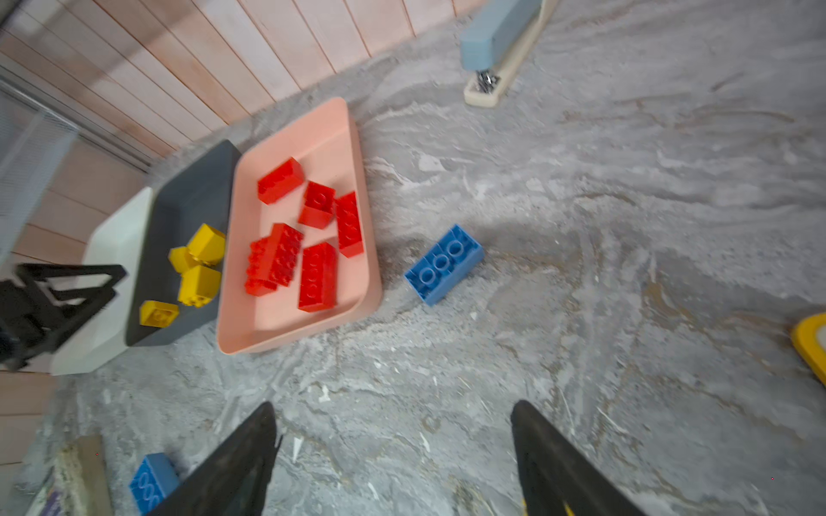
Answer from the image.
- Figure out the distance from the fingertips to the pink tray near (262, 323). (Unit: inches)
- Estimated at 11.2 inches.
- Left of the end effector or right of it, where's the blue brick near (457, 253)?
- Going by the photo, right.
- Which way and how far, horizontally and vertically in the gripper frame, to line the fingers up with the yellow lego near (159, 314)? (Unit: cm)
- Go 31.7 centimetres to the left and 16.2 centimetres down.
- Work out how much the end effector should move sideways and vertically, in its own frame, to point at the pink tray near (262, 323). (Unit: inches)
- The alignment correction needed for the pink tray near (262, 323) in the tool frame is 5.8 inches to the left and 5.2 inches down.
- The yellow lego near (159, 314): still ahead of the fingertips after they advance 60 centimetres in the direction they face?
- no
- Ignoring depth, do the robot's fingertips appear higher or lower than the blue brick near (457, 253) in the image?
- In the image, the robot's fingertips appear lower than the blue brick near (457, 253).
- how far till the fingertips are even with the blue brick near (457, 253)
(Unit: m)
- The blue brick near (457, 253): 0.162 metres.
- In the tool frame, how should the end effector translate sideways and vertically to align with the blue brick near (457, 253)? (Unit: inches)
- In gripper coordinates, pointing the fingers straight at the blue brick near (457, 253) calls for a shift of 2.3 inches to the right and 1.0 inches down.
